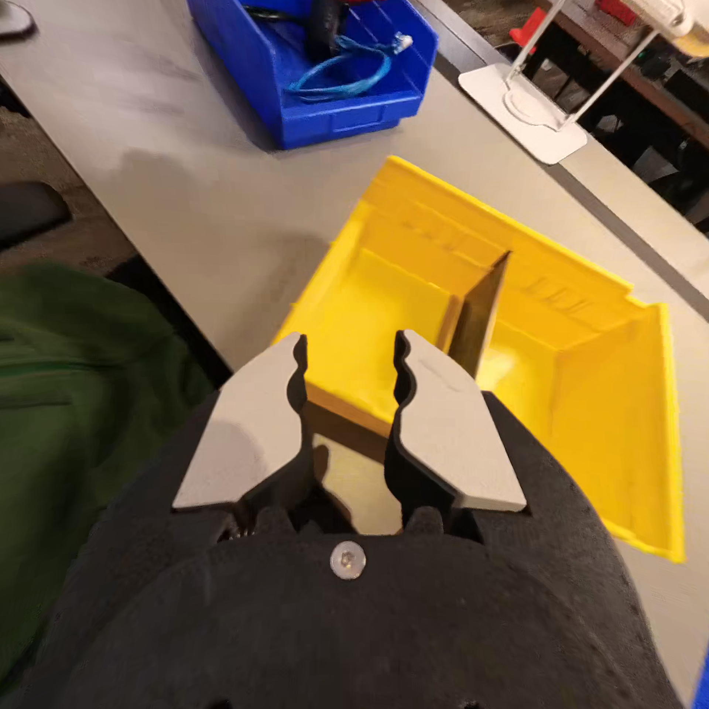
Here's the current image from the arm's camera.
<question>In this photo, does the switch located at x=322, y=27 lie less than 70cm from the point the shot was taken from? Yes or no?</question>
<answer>Yes</answer>
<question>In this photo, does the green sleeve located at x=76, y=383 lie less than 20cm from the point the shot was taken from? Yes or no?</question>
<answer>No</answer>
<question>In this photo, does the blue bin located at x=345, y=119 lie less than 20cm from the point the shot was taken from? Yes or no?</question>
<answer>No</answer>
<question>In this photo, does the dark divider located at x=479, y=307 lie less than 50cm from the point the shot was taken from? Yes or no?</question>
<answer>Yes</answer>
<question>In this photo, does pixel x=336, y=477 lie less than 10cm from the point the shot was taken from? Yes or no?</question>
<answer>No</answer>
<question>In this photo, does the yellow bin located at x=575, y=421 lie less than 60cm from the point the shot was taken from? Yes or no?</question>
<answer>Yes</answer>
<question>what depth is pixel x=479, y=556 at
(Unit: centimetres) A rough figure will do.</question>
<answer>It's roughly 5cm from the lens.</answer>
